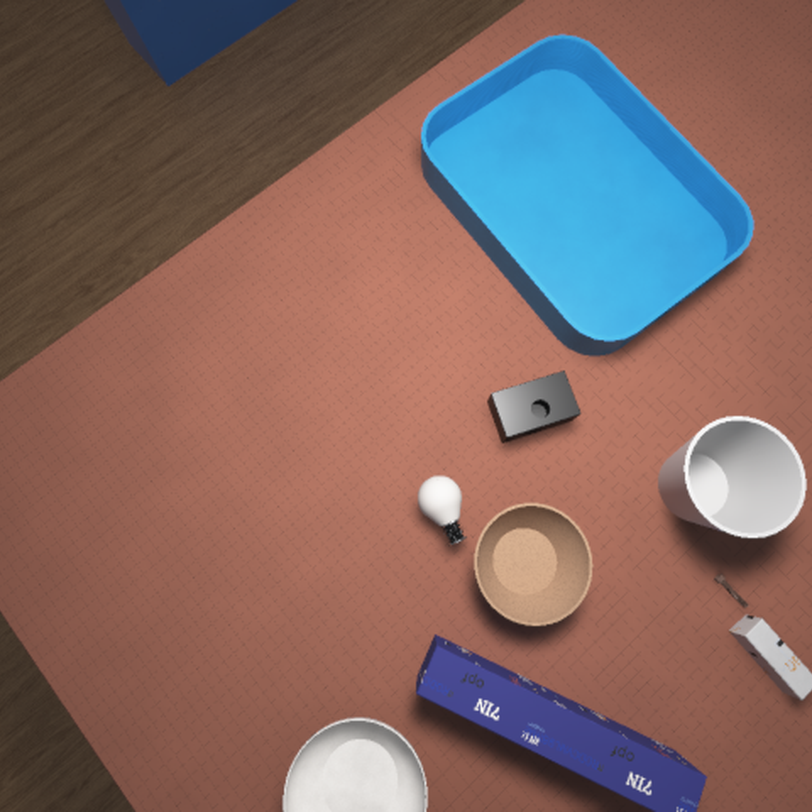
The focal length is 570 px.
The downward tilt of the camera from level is 77°.
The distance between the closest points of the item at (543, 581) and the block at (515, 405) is 57 mm.
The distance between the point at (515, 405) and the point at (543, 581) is 147 mm.
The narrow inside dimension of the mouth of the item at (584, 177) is 194 mm.
